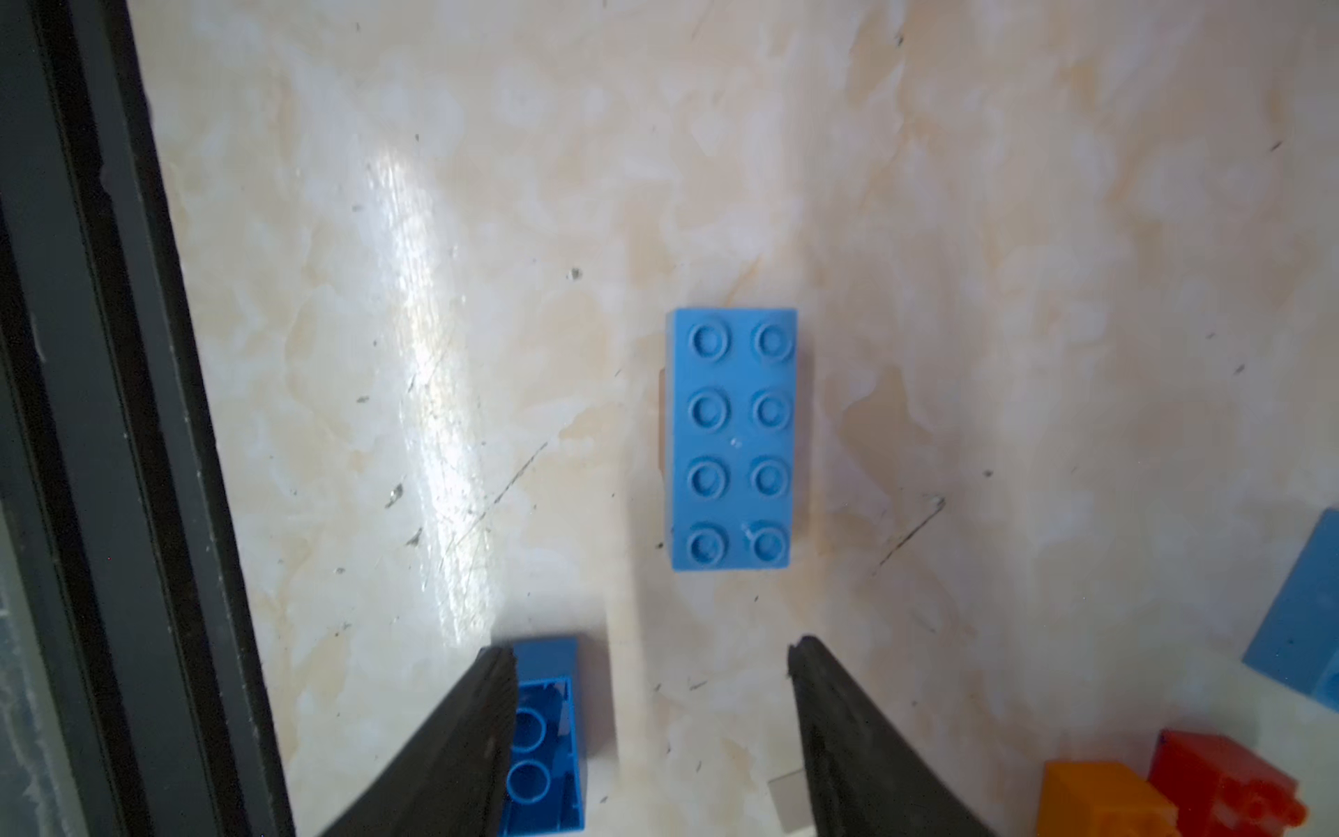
object width the blue brick seen at (732, 350) (m): 0.033
the blue brick seen at (732, 350) z-depth (m): 0.118
